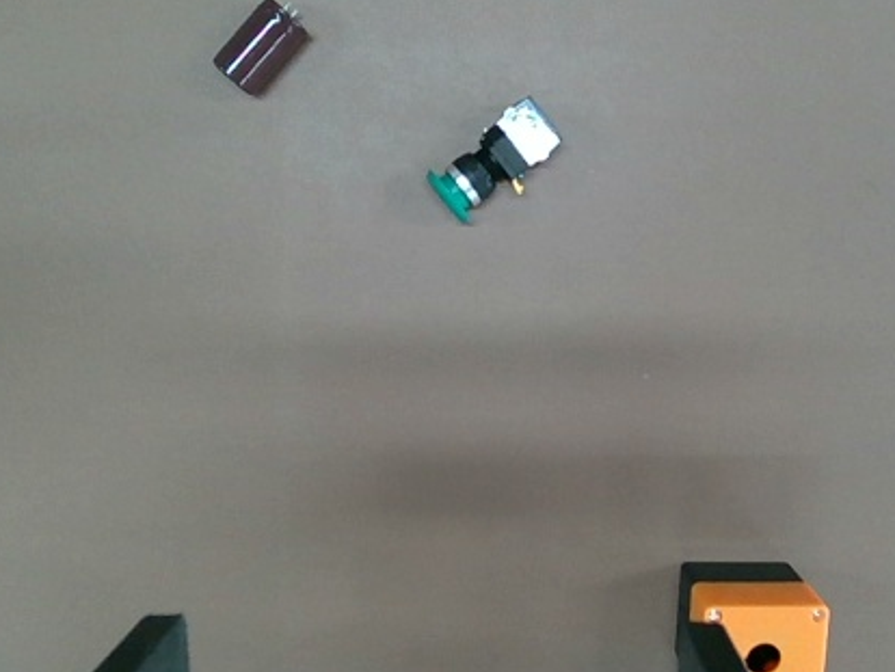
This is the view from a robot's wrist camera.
pre-approach TCP alignment for the dark cylinder at pixel 258,42 (centimeters; use signs: + is right and up): (-12.4, 19.0)
the green-capped button at pixel 487,169 offset left or right of the fingertips (centimeters; count right as positive): 0.9
the green-capped button at pixel 487,169 height off gripper centerline, wrist view (centimeters; use signs: + is up): 11.8
